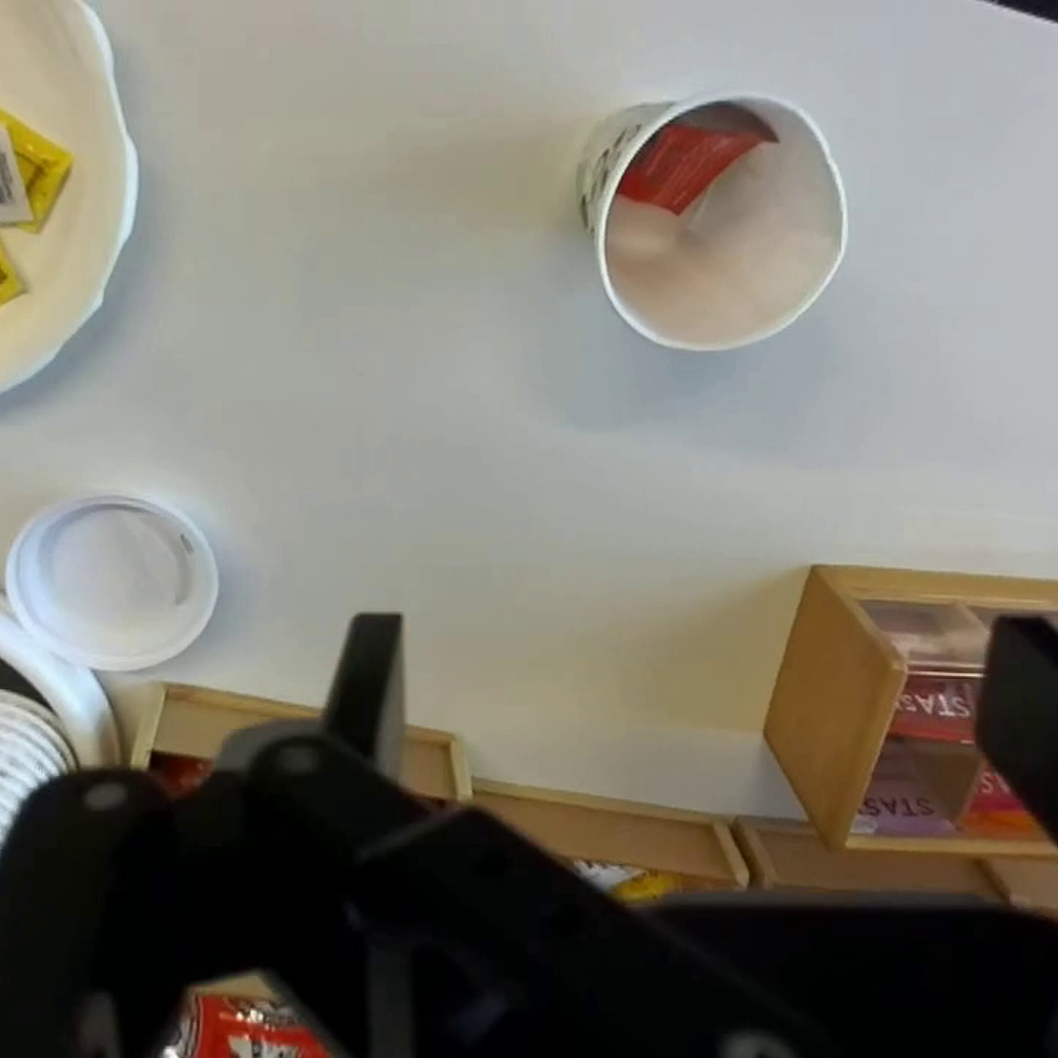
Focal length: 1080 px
With pixel columns counted from the left edge, is the centre column minus the lid's column negative or positive?
A: positive
B: negative
-> A
To tow the lid toward the nearer side edge of the picture, do you pull it left?
A: yes
B: no
-> A
